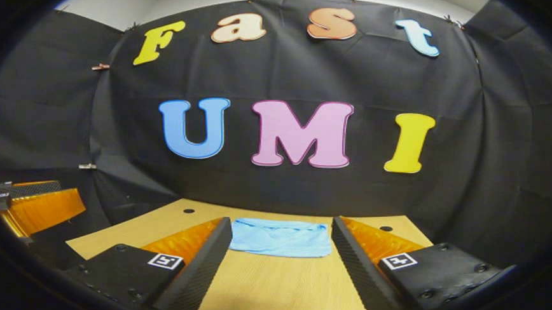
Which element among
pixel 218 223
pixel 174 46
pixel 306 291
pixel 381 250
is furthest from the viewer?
pixel 174 46

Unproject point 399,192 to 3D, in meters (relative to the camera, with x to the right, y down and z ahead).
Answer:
(0.558, 0.197, 0.724)

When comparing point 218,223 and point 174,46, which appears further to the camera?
point 174,46

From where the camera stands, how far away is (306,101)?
0.656m

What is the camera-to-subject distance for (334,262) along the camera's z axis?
51.9 cm

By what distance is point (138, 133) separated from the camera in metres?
0.670

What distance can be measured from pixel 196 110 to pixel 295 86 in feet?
1.334

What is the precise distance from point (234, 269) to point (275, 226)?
0.302m

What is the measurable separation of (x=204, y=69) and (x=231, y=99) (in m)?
0.199

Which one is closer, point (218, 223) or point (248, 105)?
point (218, 223)

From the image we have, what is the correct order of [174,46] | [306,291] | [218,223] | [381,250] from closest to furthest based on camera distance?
[381,250]
[218,223]
[306,291]
[174,46]

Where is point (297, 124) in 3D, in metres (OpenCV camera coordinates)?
(0.079, -0.123, 0.686)

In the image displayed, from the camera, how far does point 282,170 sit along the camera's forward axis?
2.485 ft

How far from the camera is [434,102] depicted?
0.553 meters

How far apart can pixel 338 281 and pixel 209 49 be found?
3.463 feet

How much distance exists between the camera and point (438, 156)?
0.617 meters

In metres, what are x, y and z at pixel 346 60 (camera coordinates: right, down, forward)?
(0.257, -0.392, 0.582)

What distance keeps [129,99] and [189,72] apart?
30.7cm

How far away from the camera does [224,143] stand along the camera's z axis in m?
0.752

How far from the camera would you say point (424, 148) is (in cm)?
62.8

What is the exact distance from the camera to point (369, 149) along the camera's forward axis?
0.679m

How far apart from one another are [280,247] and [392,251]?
0.620 m

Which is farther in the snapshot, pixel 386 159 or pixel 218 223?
pixel 386 159
